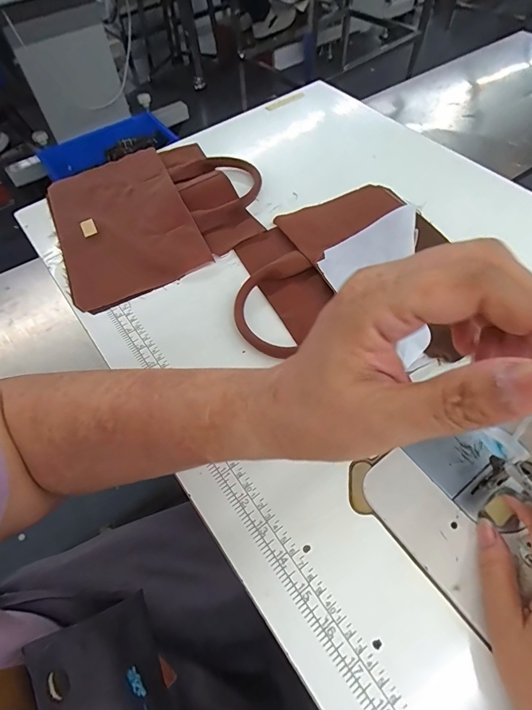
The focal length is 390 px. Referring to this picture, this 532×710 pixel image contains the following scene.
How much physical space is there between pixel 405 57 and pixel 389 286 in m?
2.48

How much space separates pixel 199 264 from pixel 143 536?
0.978ft

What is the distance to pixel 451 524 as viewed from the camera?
29.6cm

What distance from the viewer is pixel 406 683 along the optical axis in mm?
249

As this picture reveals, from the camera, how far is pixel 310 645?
261 mm

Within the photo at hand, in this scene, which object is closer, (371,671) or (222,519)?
(371,671)

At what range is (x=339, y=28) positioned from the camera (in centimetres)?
214.7

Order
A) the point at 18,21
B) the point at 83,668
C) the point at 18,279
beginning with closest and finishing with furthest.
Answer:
the point at 83,668 → the point at 18,279 → the point at 18,21

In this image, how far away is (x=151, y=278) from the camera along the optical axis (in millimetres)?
430

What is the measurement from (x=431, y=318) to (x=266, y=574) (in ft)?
0.75

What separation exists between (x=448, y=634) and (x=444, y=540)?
2.22 inches

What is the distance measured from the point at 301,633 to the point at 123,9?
235.9cm

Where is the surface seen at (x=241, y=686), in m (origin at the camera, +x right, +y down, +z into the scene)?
(-0.024, 0.322, 0.389)

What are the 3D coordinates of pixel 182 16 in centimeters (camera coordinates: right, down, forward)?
(-46.1, -186.4, 211.9)

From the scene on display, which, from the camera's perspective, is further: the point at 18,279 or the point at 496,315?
the point at 18,279

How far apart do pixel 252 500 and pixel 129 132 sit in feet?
6.13

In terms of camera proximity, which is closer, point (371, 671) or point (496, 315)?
point (496, 315)

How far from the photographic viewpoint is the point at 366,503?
1.006 ft

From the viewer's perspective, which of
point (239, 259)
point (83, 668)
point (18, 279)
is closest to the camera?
point (83, 668)

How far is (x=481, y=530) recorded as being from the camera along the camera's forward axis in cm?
28.6

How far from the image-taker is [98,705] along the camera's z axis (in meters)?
0.22

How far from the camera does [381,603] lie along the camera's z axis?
10.68 inches

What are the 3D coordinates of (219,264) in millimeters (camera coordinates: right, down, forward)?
(-53, -103, 443)
